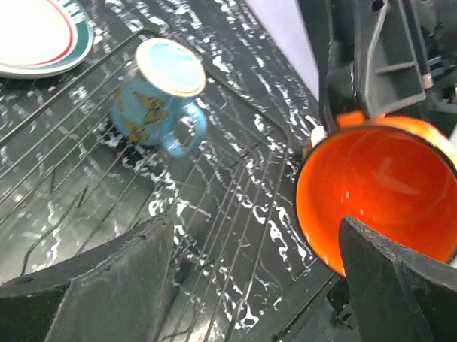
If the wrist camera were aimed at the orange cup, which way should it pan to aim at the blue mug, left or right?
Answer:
left
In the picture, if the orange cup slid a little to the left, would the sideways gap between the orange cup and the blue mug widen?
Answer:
no
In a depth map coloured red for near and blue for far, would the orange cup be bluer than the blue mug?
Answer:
no
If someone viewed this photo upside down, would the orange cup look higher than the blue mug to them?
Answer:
yes
